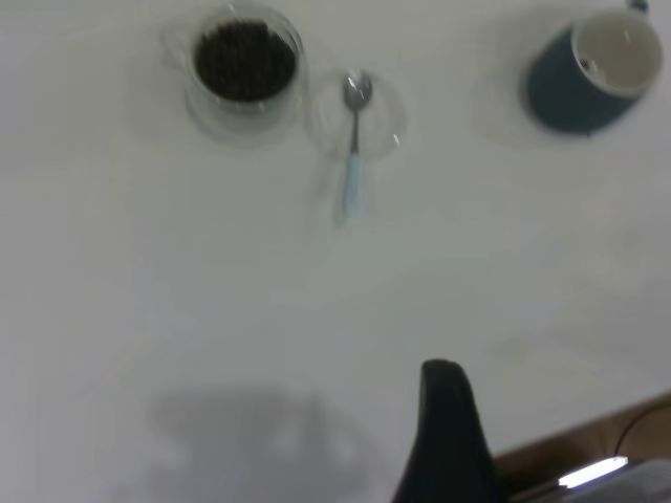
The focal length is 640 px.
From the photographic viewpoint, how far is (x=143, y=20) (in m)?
0.579

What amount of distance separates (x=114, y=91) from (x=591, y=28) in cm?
40.2

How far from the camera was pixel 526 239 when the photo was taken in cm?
57.9

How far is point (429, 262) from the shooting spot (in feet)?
1.856

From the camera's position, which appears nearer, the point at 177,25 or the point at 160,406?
the point at 160,406

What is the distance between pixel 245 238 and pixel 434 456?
1.548ft

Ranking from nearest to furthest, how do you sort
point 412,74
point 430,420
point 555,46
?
point 430,420
point 555,46
point 412,74

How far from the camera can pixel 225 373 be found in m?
0.532

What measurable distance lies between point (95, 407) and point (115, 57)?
0.986ft

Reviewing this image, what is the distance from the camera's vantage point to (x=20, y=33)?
565 mm

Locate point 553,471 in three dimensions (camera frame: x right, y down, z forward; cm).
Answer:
(17.8, 18.0, 54.9)

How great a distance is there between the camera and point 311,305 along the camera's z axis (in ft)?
1.801

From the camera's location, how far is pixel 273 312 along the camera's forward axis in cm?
54.4

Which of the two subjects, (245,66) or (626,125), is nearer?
(245,66)

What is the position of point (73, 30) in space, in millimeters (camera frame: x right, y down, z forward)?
(-236, -201, 570)

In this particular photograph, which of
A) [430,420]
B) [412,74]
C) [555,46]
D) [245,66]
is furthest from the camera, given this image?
[412,74]

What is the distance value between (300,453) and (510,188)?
29.8cm

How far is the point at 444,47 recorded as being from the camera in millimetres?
609

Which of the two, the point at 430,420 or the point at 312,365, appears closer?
the point at 430,420

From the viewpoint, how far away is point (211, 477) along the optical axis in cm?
51.7

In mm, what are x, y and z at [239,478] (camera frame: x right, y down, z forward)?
(-83, 177, 520)

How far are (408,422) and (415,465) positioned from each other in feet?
1.530

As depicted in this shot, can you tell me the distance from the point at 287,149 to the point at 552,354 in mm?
294
